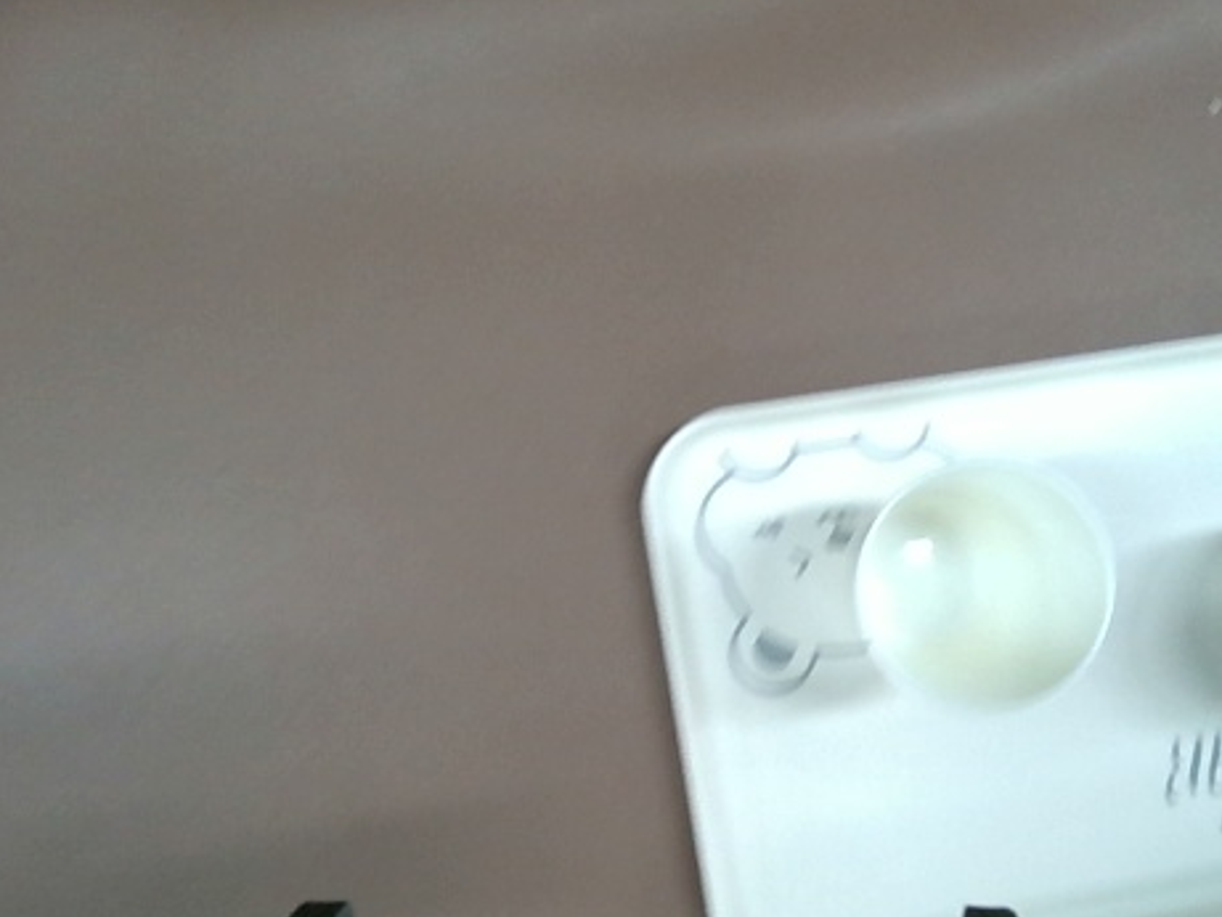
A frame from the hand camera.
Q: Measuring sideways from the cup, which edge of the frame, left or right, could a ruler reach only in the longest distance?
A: left
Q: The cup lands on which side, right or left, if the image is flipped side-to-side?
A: left
